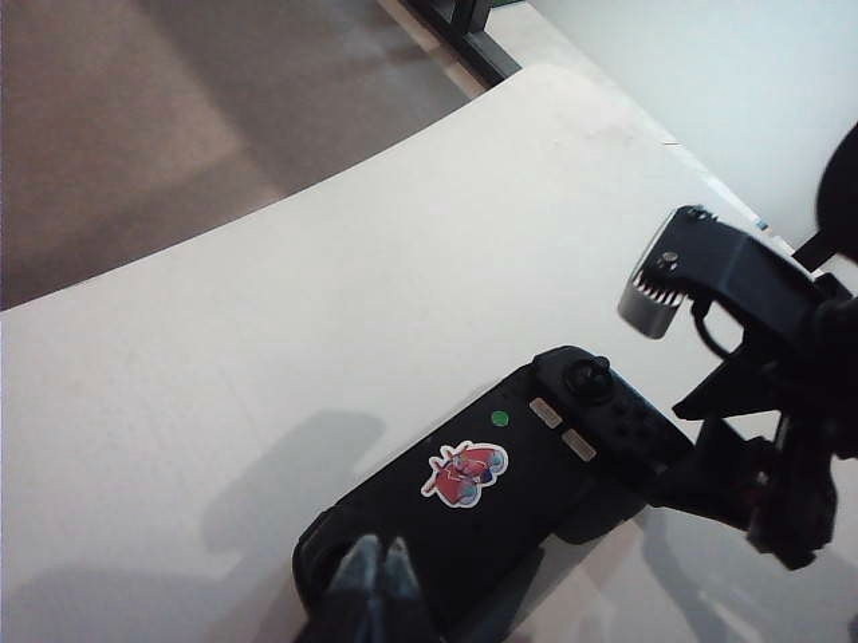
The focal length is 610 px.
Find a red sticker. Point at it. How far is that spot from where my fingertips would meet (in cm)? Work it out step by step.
Where the fingertips would meet: pixel (380, 567), depth: about 9.5 cm
Red sticker: pixel (469, 468), depth: about 32.3 cm
Forward = object depth - fingertip depth = 32.3 - 9.5 = 22.8 cm
Right of the fingertips: about 2.5 cm
Down from the fingertips: about 3.9 cm
Total distance = sqrt(forward^2 + right^2 + down^2) = sqrt(22.8^2 + 2.5^2 + 3.9^2) = 23.3 cm
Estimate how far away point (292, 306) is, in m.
0.385
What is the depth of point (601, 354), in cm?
41.8
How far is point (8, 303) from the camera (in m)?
1.136
